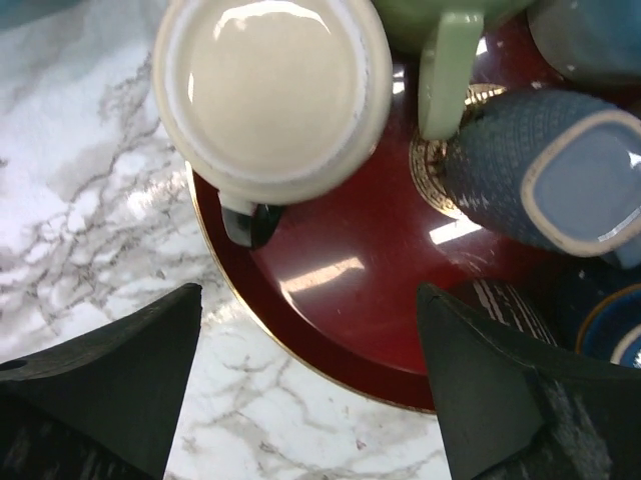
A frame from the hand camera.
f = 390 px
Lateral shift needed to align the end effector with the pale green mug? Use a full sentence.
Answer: Measured left/right from the fingertips, the pale green mug sits 4.5 cm right.
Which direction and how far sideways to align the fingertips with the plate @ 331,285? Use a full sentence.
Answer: To be in line with the plate, the fingertips should slide 1.1 cm right.
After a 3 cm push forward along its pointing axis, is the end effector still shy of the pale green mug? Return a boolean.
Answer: True
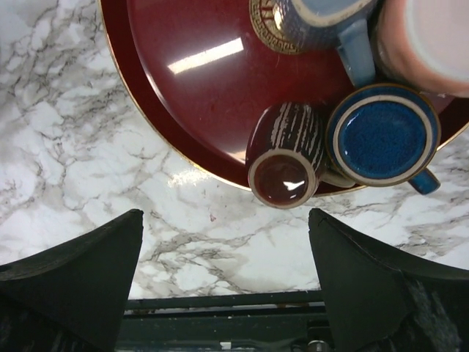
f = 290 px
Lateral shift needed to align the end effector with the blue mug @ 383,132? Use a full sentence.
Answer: Measured left/right from the fingertips, the blue mug @ 383,132 sits 8.8 cm right.
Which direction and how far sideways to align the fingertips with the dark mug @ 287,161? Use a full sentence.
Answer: To be in line with the dark mug @ 287,161, the fingertips should slide 3.7 cm right.
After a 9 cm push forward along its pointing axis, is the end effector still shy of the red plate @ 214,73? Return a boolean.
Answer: True
